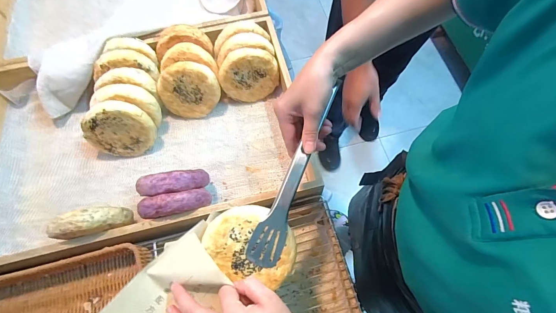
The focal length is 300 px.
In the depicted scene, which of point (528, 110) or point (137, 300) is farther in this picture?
point (137, 300)

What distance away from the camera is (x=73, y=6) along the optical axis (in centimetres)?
79.9

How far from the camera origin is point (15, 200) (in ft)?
1.907

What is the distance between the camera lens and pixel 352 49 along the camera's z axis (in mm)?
370

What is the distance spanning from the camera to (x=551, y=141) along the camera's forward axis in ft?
0.550

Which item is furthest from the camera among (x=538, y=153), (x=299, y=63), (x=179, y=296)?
(x=299, y=63)

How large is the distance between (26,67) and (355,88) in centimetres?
68.0

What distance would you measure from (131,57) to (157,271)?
1.381 feet

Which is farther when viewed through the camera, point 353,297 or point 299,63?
point 299,63

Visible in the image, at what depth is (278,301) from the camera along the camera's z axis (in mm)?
325

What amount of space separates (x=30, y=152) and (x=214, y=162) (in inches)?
14.94

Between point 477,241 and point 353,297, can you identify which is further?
point 353,297

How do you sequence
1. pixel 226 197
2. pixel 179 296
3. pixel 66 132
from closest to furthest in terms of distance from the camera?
pixel 179 296 → pixel 226 197 → pixel 66 132

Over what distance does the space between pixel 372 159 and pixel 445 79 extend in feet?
1.975

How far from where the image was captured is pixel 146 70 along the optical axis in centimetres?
60.4

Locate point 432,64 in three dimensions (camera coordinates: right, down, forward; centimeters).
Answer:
(80.9, -47.7, 153.5)

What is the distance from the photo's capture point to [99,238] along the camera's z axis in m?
0.467

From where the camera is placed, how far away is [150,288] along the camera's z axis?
36.5 cm

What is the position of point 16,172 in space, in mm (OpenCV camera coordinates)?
(-518, 32, 603)

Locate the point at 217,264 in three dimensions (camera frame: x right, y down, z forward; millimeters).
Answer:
(-75, 132, 365)

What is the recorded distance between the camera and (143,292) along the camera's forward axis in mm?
360

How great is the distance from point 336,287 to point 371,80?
0.410 m

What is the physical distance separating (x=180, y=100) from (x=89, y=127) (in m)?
0.167
